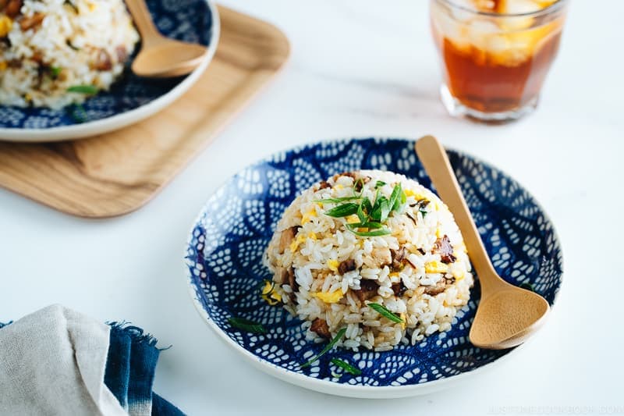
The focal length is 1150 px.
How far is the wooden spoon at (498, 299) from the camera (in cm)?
57.3
